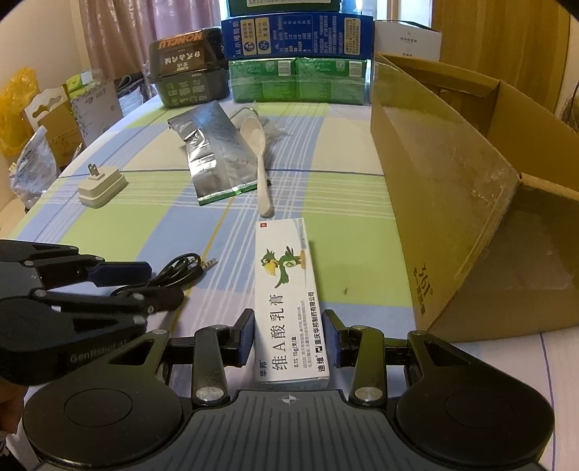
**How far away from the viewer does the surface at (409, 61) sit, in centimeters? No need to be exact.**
Close to 28 cm.

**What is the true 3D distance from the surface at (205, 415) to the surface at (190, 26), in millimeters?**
About 1743 mm.

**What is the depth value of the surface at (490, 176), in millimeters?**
Approximately 84 mm.

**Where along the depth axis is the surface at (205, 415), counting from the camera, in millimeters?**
49 mm from the camera.

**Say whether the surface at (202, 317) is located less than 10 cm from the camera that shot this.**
No

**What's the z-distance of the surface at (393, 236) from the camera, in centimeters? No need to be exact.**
Somewhere near 23 cm.

